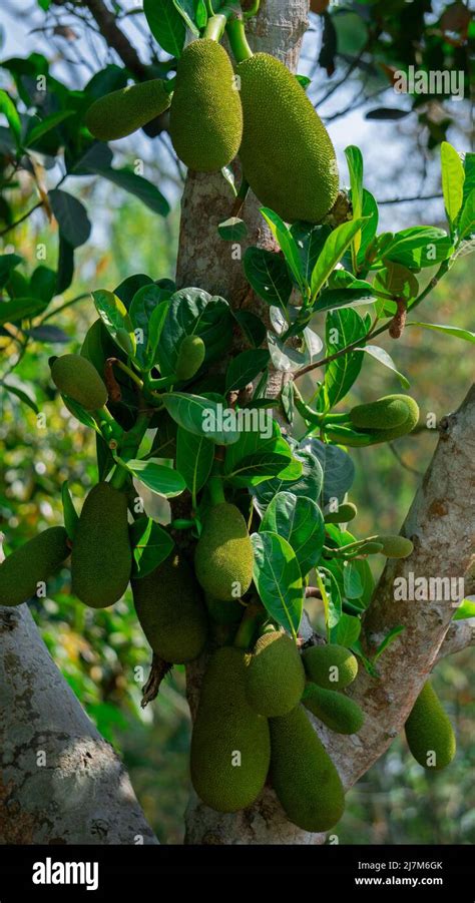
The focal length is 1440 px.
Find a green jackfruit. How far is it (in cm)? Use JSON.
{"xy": [285, 143], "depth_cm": 182.3}
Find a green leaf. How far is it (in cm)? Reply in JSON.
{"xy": [278, 579], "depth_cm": 189.8}
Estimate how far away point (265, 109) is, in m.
1.841
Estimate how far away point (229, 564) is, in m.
1.794
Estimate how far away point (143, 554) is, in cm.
191.8
